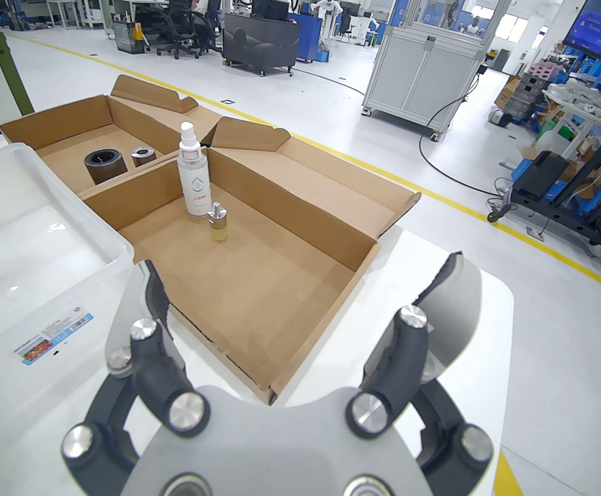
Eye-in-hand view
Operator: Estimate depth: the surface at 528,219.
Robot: Around 1804 mm.
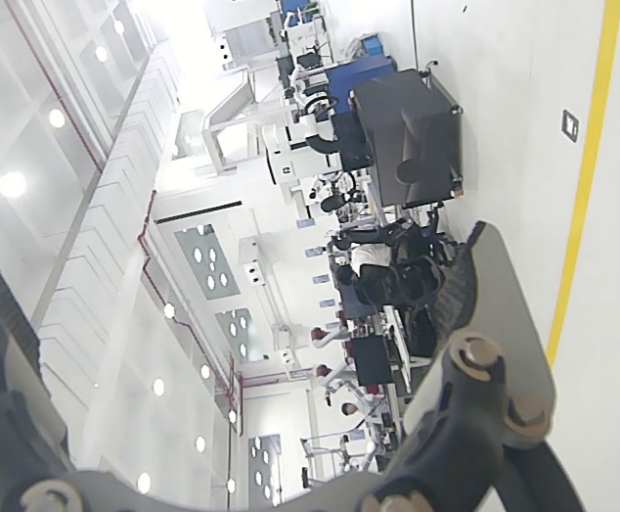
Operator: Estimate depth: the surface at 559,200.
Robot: Around 2109 mm.
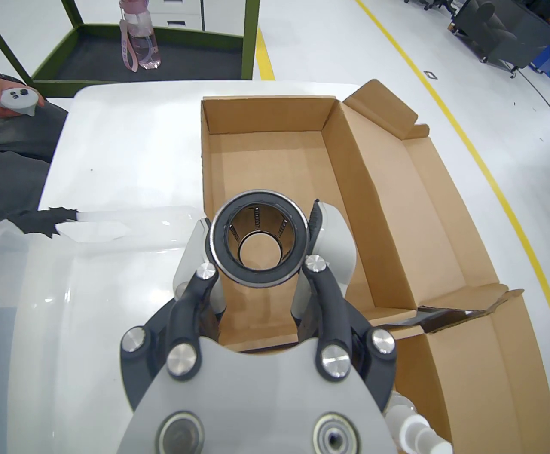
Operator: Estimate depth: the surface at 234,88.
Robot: Around 401 mm.
